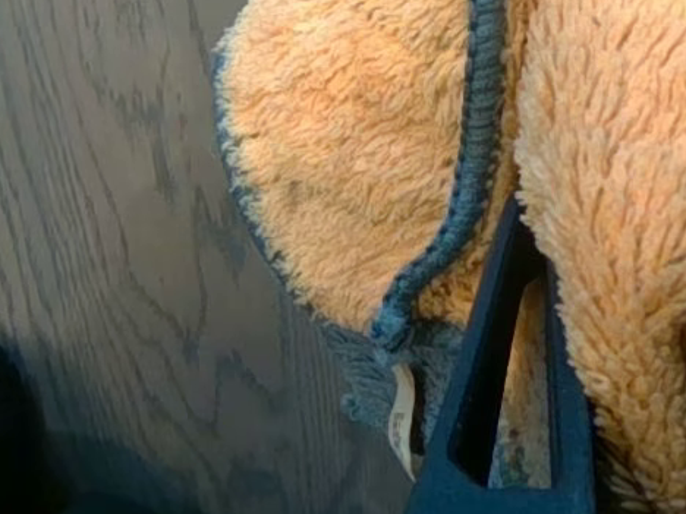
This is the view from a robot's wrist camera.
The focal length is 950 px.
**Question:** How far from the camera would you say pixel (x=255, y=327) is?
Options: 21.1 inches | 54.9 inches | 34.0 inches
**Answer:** 21.1 inches

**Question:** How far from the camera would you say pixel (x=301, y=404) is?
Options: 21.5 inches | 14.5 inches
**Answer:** 21.5 inches

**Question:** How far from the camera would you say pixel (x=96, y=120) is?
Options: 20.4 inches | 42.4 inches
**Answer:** 20.4 inches

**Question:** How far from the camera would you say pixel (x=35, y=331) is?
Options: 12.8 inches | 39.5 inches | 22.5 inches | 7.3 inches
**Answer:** 22.5 inches

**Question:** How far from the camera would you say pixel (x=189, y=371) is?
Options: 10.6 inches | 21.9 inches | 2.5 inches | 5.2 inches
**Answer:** 21.9 inches

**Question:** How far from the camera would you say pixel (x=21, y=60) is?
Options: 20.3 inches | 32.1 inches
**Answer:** 20.3 inches

